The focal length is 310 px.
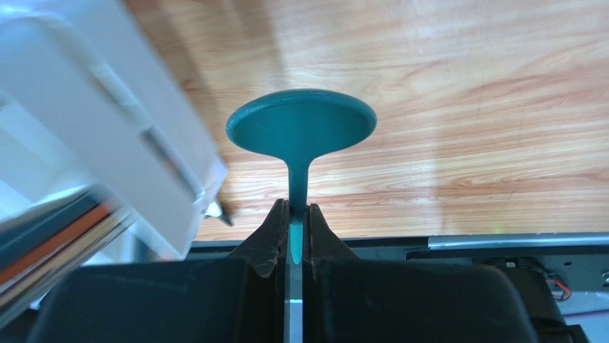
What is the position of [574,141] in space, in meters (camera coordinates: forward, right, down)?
(0.225, 0.203, -0.022)

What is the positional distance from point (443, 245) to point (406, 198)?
0.272 ft

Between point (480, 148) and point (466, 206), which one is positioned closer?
point (480, 148)

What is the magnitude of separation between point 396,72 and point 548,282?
0.269 m

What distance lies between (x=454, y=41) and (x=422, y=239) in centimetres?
20.9

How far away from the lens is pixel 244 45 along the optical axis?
0.217 meters

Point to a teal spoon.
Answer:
[301,123]

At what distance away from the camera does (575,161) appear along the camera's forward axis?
0.236 meters

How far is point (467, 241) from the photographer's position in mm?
316

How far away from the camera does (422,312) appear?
3.1 centimetres

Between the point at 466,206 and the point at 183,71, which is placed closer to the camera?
the point at 183,71

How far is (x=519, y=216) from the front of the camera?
28.2 cm

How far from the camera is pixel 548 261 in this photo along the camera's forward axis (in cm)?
30.9

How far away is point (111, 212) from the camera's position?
0.149 metres

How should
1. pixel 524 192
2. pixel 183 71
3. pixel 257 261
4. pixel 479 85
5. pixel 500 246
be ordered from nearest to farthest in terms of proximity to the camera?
pixel 257 261 → pixel 479 85 → pixel 183 71 → pixel 524 192 → pixel 500 246

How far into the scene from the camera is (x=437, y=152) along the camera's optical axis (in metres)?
0.250

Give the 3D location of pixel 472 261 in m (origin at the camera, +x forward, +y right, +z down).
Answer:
(0.326, 0.184, 0.097)

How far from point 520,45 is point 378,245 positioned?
0.753ft
